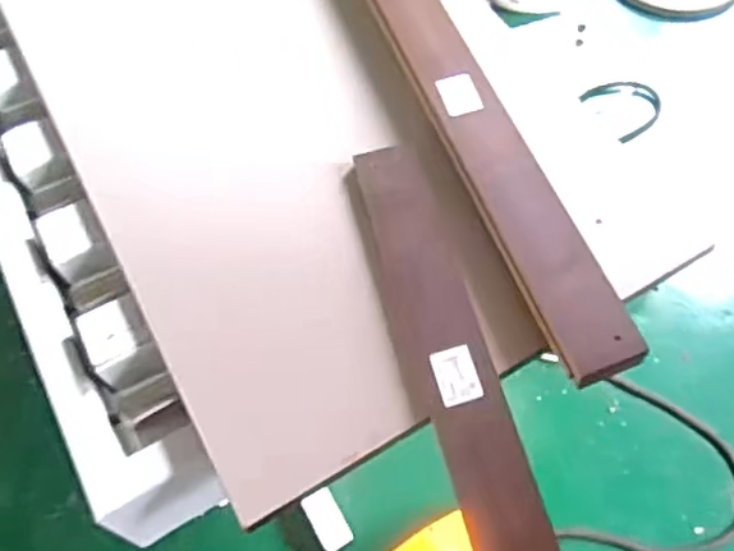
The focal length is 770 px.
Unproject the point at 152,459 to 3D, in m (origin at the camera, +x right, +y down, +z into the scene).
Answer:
(-0.222, 0.194, 0.865)

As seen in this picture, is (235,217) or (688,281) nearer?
(235,217)

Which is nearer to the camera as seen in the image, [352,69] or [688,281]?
[352,69]

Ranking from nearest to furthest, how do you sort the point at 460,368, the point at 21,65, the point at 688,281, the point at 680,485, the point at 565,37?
the point at 460,368
the point at 21,65
the point at 680,485
the point at 688,281
the point at 565,37

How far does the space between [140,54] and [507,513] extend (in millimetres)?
816

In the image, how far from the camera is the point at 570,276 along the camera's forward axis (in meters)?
0.79

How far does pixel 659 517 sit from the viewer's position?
1452 millimetres

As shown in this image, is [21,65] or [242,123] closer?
[242,123]

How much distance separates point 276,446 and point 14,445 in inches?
41.94

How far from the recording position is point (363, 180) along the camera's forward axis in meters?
0.95

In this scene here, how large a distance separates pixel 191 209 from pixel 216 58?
0.27 metres

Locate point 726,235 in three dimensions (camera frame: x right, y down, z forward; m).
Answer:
(0.879, -0.097, 1.777)

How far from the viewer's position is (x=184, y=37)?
1157 millimetres

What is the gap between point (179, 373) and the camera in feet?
2.85

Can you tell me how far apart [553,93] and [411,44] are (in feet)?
3.44

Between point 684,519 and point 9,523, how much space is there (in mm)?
1299

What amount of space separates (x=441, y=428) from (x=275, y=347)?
219 millimetres

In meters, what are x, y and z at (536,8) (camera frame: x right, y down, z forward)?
(0.491, -0.774, 2.167)

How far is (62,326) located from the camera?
37.75 inches

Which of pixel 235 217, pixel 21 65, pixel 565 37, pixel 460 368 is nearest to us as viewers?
pixel 460 368

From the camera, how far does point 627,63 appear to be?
2059 mm

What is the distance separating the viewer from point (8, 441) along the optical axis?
5.528 feet

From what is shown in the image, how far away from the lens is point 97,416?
900mm
